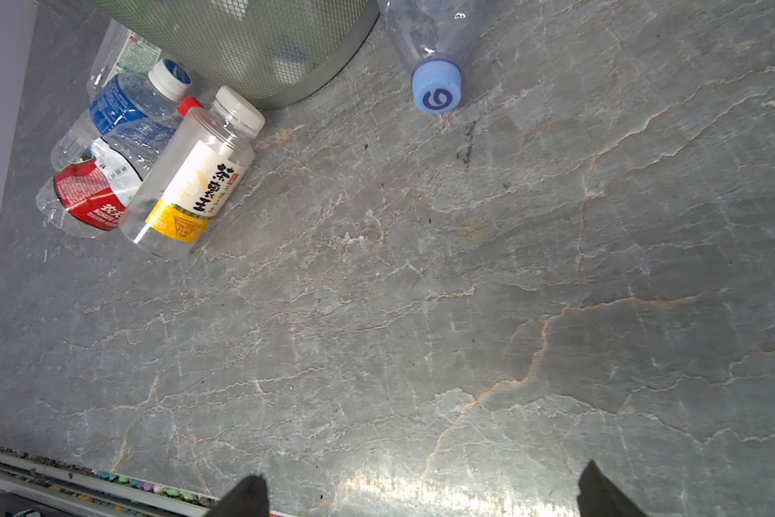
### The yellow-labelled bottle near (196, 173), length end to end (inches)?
5.9 in.

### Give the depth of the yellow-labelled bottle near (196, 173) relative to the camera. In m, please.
0.308 m.

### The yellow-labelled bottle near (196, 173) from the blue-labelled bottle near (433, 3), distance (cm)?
22.5 cm.

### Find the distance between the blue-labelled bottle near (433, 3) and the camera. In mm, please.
249 mm.

